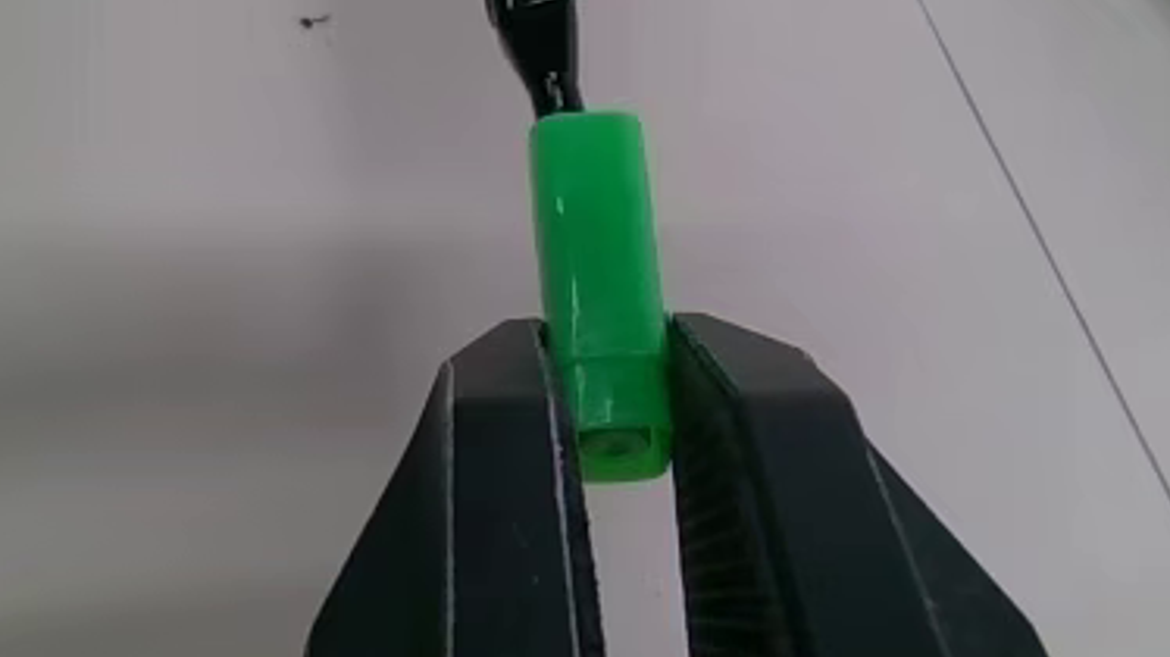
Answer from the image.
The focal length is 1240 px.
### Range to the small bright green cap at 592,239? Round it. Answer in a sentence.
The camera's distance to the small bright green cap at 592,239 comes out to 10 cm.

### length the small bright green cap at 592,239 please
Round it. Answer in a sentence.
From one end to the other, the small bright green cap at 592,239 is roughly 3 cm.

